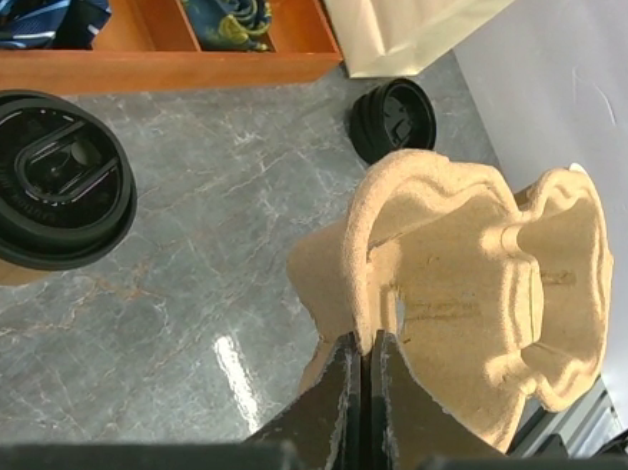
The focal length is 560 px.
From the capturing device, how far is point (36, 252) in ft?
0.914

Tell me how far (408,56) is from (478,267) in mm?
464

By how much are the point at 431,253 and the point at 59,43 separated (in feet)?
0.986

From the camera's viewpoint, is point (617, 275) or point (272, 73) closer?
point (272, 73)

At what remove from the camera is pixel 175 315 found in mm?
413

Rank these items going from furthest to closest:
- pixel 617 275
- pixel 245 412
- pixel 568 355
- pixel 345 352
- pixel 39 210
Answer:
pixel 617 275
pixel 245 412
pixel 39 210
pixel 568 355
pixel 345 352

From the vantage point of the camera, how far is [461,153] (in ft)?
2.553

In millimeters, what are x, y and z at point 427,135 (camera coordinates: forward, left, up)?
(624, -126, 111)

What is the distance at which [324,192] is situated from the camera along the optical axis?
0.560 m

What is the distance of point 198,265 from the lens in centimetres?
43.9

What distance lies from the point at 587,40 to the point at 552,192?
0.659 metres

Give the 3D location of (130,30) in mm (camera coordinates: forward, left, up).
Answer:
(469, 143, 160)

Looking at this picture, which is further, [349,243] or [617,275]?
[617,275]

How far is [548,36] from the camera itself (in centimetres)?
80.1

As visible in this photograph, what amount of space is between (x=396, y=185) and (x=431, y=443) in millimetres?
79

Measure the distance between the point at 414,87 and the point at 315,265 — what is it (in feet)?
1.626

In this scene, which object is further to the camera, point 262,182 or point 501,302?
point 262,182

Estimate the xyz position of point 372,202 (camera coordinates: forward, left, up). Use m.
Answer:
(0.135, -0.014, 0.008)

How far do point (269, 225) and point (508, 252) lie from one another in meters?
0.318

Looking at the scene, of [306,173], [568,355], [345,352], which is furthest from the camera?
[306,173]

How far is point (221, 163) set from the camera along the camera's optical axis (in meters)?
0.489

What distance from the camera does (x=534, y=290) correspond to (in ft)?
0.674

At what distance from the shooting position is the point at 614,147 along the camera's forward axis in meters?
0.764
